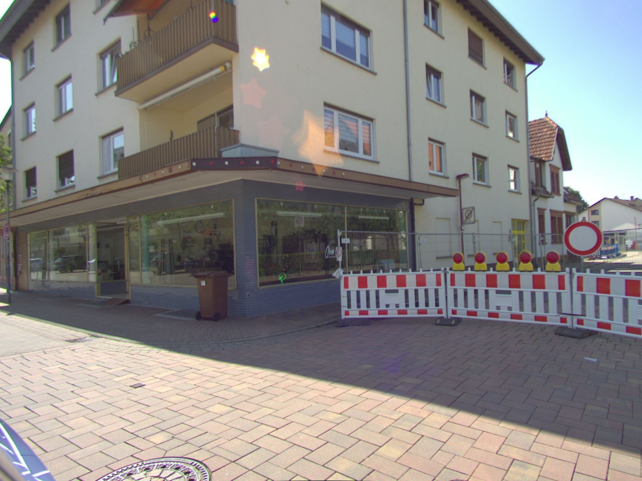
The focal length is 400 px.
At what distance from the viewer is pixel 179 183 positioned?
32.4 ft

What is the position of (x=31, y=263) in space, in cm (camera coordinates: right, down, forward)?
(-1327, 104, 1857)

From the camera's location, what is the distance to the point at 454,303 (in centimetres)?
1127

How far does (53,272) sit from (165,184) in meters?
10.8

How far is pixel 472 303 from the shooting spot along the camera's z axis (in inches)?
433

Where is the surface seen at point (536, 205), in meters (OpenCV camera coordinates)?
(12.94, -2.07, 23.84)

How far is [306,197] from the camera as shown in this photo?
10601mm

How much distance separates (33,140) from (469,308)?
19.3 metres

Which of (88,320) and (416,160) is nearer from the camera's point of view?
(88,320)

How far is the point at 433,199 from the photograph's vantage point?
50.3ft

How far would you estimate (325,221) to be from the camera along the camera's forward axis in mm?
16140

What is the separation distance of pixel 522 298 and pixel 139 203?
11.6m

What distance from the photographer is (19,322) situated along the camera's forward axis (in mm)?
10397

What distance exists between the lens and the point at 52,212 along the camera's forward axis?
47.8ft

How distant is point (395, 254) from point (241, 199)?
6.91 m

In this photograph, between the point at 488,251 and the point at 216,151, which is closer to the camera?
the point at 216,151

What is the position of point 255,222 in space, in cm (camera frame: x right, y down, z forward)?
(-153, -41, 938)

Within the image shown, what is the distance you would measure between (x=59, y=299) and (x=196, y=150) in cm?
973

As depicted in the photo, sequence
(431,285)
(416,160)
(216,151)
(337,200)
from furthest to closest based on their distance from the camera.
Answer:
(416,160) > (337,200) > (216,151) > (431,285)

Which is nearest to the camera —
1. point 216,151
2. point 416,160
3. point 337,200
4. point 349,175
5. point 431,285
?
point 431,285

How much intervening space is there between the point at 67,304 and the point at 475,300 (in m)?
13.1

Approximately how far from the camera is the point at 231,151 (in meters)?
8.43

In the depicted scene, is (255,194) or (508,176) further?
(508,176)
